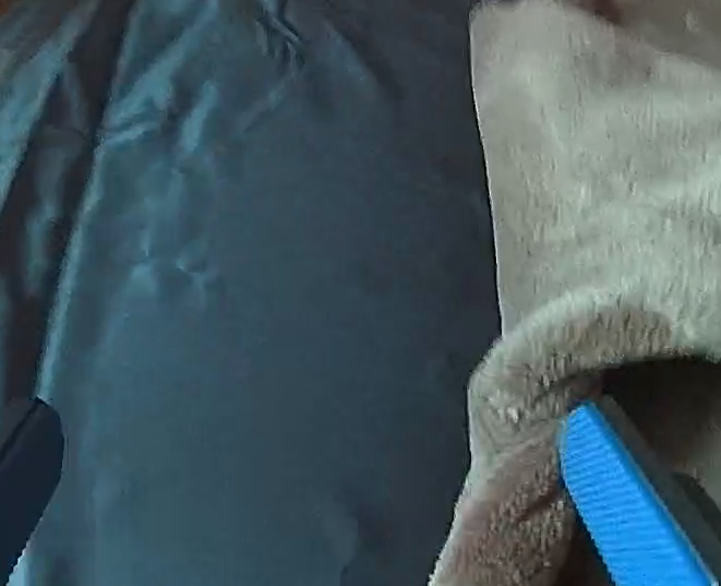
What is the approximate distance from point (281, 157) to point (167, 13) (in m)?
0.186

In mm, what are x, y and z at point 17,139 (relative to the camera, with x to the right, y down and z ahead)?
(-180, -78, 312)

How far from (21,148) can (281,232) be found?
0.162 m

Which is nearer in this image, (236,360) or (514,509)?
(514,509)

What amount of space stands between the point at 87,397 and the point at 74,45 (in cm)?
26.5

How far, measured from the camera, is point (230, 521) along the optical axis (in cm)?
17.6

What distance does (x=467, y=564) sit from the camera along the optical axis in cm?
12.6

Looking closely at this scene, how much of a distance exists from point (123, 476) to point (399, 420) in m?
0.084

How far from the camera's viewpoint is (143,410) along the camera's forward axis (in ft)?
0.667

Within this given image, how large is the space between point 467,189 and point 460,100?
0.191ft

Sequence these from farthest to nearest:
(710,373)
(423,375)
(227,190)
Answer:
(227,190), (423,375), (710,373)

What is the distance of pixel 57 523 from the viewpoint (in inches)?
7.07

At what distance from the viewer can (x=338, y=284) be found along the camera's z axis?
22.8 cm

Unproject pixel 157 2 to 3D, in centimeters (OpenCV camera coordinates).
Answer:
(-13.5, -19.3, 40.2)

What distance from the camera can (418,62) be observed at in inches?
12.21

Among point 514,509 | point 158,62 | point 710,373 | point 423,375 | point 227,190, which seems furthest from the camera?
point 158,62

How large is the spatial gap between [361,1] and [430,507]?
11.48 inches

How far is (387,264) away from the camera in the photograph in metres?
0.231

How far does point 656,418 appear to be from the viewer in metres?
0.158

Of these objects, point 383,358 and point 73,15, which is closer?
point 383,358

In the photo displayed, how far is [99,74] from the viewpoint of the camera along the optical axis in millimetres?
348

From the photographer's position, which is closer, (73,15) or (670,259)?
(670,259)

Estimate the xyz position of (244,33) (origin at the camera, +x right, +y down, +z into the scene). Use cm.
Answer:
(-6.5, -14.7, 35.5)
